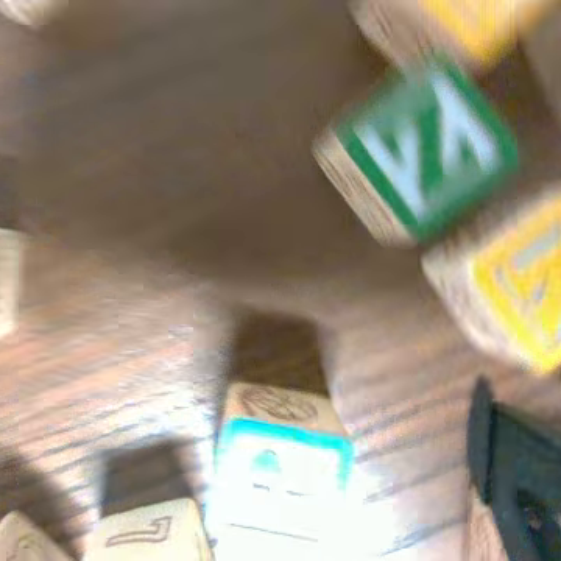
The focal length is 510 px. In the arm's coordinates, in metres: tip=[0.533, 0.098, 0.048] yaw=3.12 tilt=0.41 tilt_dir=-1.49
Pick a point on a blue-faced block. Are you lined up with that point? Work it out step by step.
Blue-faced block: at (282, 458)
Where the gripper would land: (217, 425)
Gap right in the picture ≈ 0.015 m
Gap up in the picture ≈ -0.007 m
Picture right, in the arm's axes = (cos(yaw), sin(yaw)) = (cos(3.12), sin(3.12)) = (-1.000, 0.022)
Picture up, in the arm's axes = (-sin(yaw), cos(yaw)) = (-0.022, -1.000)
Move = gap right × picture right + gap up × picture up = 0.015 × (-1.000, 0.022) + (-0.007) × (-0.022, -1.000) = (-0.015, 0.007) m
New position = tip + move = (0.533, 0.098) + (-0.015, 0.007) = (0.518, 0.105) m
Length of the move = √((-0.015)² + 0.007²) = 0.017 m
Lined up (within 0.02 m)? 0.017 < 0.02, so yes
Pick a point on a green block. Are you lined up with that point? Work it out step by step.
Green block: at (416, 148)
Where the gripper would land: (217, 425)
Gap right in the picture ≈ 0.044 m
Gap up in the picture ≈ 0.063 m
Picture right, in the arm's axes = (cos(yaw), sin(yaw)) = (cos(3.12), sin(3.12)) = (-1.000, 0.022)
Picture up, in the arm's axes = (-sin(yaw), cos(yaw)) = (-0.022, -1.000)
Move = gap right × picture right + gap up × picture up = 0.044 × (-1.000, 0.022) + 0.063 × (-0.022, -1.000) = (-0.045, -0.062) m
New position = tip + move = (0.533, 0.098) + (-0.045, -0.062) = (0.488, 0.036) m
Length of the move = √((-0.045)² + (-0.062)²) = 0.077 m
Lined up (within 0.02 m)? 0.077 ≥ 0.02, so no
